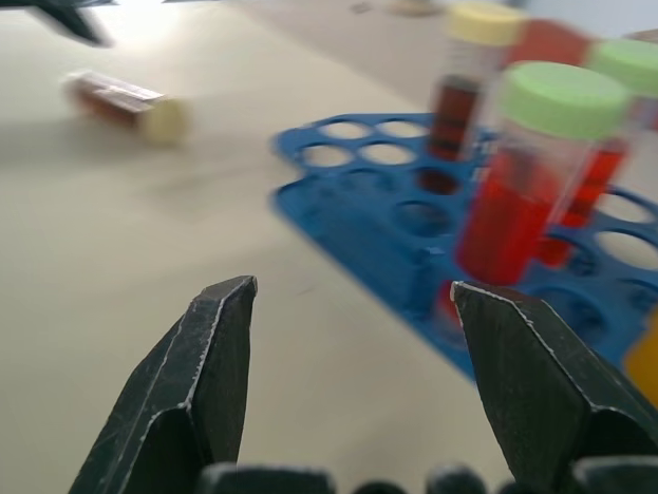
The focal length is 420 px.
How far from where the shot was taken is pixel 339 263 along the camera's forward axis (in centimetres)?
22.0

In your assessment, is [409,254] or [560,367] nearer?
[560,367]

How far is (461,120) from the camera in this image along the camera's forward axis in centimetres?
21.7

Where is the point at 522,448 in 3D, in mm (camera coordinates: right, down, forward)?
(34, 35, 73)

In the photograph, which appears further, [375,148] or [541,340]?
[375,148]

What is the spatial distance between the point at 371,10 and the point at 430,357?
691 mm

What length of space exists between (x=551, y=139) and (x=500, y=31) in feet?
0.306

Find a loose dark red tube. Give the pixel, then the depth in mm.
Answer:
[121,101], 298 mm

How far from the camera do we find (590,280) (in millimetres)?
171

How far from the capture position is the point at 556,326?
0.231 ft

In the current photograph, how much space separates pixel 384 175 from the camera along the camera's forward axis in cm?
21.6

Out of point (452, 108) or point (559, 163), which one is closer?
point (559, 163)

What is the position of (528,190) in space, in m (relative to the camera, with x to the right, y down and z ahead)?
(0.064, -0.018, 0.134)

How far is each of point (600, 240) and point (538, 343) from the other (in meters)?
0.149

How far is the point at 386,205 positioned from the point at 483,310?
11.3 cm

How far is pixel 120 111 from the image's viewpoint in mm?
302

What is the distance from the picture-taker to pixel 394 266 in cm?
18.8

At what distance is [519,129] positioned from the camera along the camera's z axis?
12.2cm
